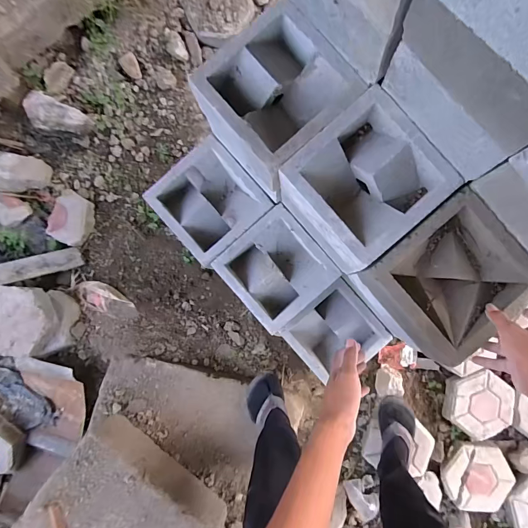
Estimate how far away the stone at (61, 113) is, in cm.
105.1
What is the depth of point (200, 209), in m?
0.719
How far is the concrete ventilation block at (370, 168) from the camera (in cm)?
55.7
